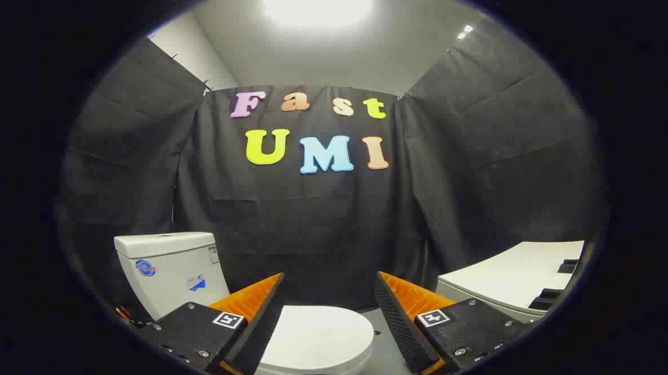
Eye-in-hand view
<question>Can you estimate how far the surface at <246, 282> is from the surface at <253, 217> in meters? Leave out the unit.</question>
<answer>0.50</answer>
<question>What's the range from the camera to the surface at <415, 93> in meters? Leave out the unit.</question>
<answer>1.32</answer>
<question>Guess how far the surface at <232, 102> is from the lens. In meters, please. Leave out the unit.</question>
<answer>1.34</answer>
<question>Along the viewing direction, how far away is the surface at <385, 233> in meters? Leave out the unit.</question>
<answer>1.23</answer>
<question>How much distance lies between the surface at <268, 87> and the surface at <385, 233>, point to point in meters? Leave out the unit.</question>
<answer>1.87</answer>
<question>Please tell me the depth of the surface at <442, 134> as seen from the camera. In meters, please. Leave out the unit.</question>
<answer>1.03</answer>
